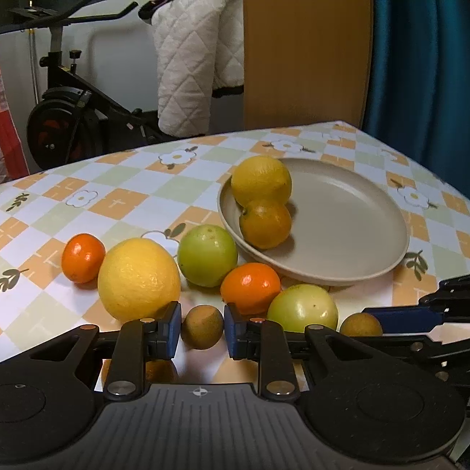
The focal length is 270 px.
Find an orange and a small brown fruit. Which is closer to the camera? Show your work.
Orange: at (265, 223), depth ≈ 20.9 cm
Small brown fruit: at (202, 327), depth ≈ 14.5 cm
Depths: 14.5 < 20.9
Closer: small brown fruit
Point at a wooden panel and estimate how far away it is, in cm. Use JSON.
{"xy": [305, 62], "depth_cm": 48.6}
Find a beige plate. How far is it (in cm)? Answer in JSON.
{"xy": [352, 224], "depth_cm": 24.6}
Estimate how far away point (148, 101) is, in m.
1.192
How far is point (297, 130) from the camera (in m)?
0.472
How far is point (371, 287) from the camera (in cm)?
19.4
